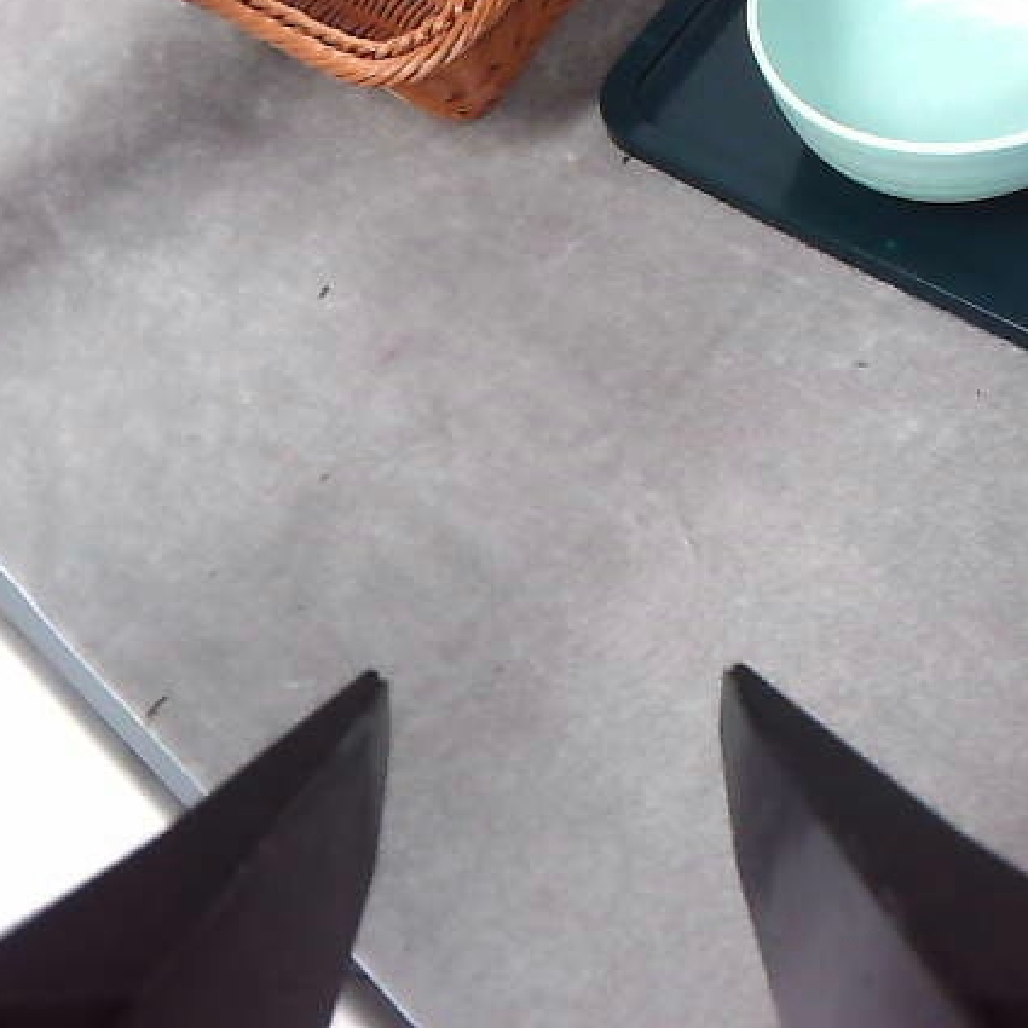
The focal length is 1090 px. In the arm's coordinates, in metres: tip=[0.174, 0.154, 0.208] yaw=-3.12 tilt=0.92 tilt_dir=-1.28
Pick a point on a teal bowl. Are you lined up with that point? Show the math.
Teal bowl: at (961, 25)
Where the gripper would land if it went straight down: (791, 900)
Error right in the image ~ 0.085 m
Error up in the image ~ 0.263 m
Image right, in the arm's axes = (cos(yaw), sin(yaw)) = (cos(-3.12), sin(-3.12)) = (-1.000, -0.022)
Image up, in the arm's axes = (-sin(yaw), cos(yaw)) = (0.022, -1.000)
Move = error right * image right + error up * image up = 0.085 * (-1.000, -0.022) + 0.263 * (0.022, -1.000) = (-0.079, -0.265) m
Goal = tip + move = (0.174, 0.154) + (-0.079, -0.265) = (0.095, -0.111) m
Length of the move = sqrt((-0.079)**2 + (-0.265)**2) = 0.277 m
Lined up (within 0.02 m)? 0.277 >= 0.02, so no
